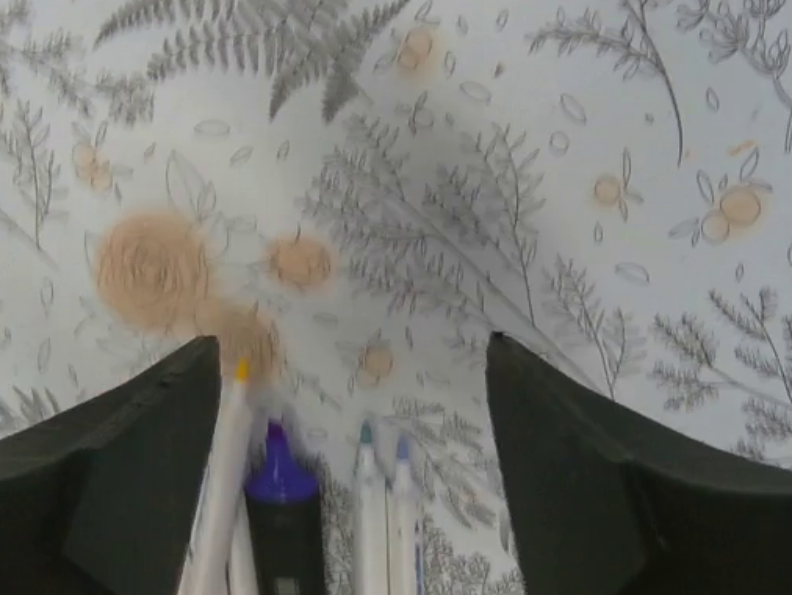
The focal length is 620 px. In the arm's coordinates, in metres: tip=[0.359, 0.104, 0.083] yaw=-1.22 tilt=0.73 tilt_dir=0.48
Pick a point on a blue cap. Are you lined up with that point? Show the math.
Blue cap: at (284, 479)
Going straight down, the gripper lands at: (377, 296)
Error right in the picture ≈ -0.033 m
Error up in the picture ≈ -0.066 m
Picture right, in the arm's axes = (cos(yaw), sin(yaw)) = (cos(-1.22), sin(-1.22)) = (0.344, -0.939)
Picture up, in the arm's axes = (-sin(yaw), cos(yaw)) = (0.939, 0.344)
Move = error right × picture right + error up × picture up = -0.033 × (0.344, -0.939) + (-0.066) × (0.939, 0.344) = (-0.073, 0.008) m
Goal = tip + move = (0.359, 0.104) + (-0.073, 0.008) = (0.286, 0.112) m
Distance to move = √((-0.073)² + 0.008²) = 0.073 m
Lined up (within 0.02 m)? 0.073 ≥ 0.02, so no
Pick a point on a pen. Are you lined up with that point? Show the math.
Pen: at (370, 562)
Going straight down, the gripper lands at: (377, 296)
Error right in the picture ≈ -0.002 m
Error up in the picture ≈ -0.101 m
Picture right, in the arm's axes = (cos(yaw), sin(yaw)) = (cos(-1.22), sin(-1.22)) = (0.344, -0.939)
Picture up, in the arm's axes = (-sin(yaw), cos(yaw)) = (0.939, 0.344)
Move = error right × picture right + error up × picture up = -0.002 × (0.344, -0.939) + (-0.101) × (0.939, 0.344) = (-0.096, -0.033) m
Goal = tip + move = (0.359, 0.104) + (-0.096, -0.033) = (0.263, 0.071) m
Distance to move = √((-0.096)² + (-0.033)²) = 0.102 m
Lined up (within 0.02 m)? 0.102 ≥ 0.02, so no
